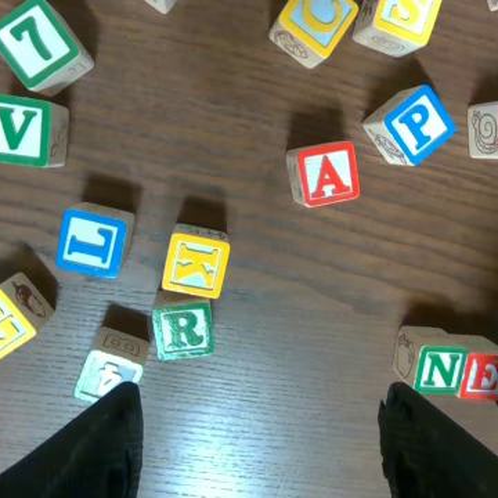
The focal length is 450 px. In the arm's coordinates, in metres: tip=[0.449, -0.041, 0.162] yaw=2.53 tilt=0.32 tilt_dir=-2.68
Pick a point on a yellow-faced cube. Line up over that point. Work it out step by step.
Yellow-faced cube: pixel (197, 257)
Where the gripper would land: (214, 267)
Offset right in the picture ≈ -0.008 m
Offset up in the picture ≈ 0.005 m
Picture right, in the arm's axes = (cos(yaw), sin(yaw)) = (cos(2.53), sin(2.53)) = (-0.819, 0.574)
Picture up, in the arm's axes = (-sin(yaw), cos(yaw)) = (-0.574, -0.819)
Move = offset right · picture right + offset up · picture up = -0.008 · (-0.819, 0.574) + 0.005 · (-0.574, -0.819) = (0.004, -0.009) m
New position = tip + move = (0.449, -0.041) + (0.004, -0.009) = (0.453, -0.050) m
Distance to move = √(0.004² + (-0.009)²) = 0.010 m
Lined up to begin with (within 0.02 m)? 0.010 < 0.02, so yes
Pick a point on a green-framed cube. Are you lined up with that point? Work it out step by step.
Green-framed cube: pixel (25, 123)
Where the gripper would land: (214, 267)
Offset right in the picture ≈ -0.085 m
Offset up in the picture ≈ 0.070 m
Picture right, in the arm's axes = (cos(yaw), sin(yaw)) = (cos(2.53), sin(2.53)) = (-0.819, 0.574)
Picture up, in the arm's axes = (-sin(yaw), cos(yaw)) = (-0.574, -0.819)
Move = offset right · picture right + offset up · picture up = -0.085 · (-0.819, 0.574) + 0.070 · (-0.574, -0.819) = (0.029, -0.106) m
New position = tip + move = (0.449, -0.041) + (0.029, -0.106) = (0.478, -0.147) m
Distance to move = √(0.029² + (-0.106)²) = 0.110 m
Lined up (within 0.02 m)? 0.110 ≥ 0.02, so no
